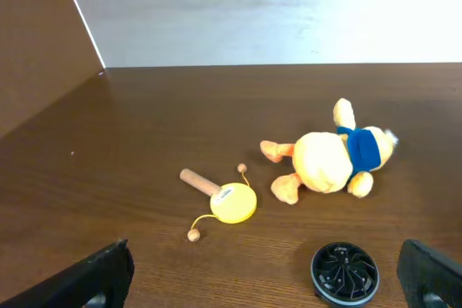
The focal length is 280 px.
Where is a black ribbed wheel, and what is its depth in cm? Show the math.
Location: (344, 270)
Edge pixels: (312, 277), (378, 277)
Apparent size = 378 - 312 = 66 px
True size ≈ 5.0 cm
Distance = focal length · true size / apparent size = 280 · 5.0 / 66 = 21.2 cm
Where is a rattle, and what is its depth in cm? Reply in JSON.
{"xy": [232, 197], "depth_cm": 30.7}
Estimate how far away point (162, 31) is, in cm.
61.6
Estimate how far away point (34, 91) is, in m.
0.532
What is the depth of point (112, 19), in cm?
61.8
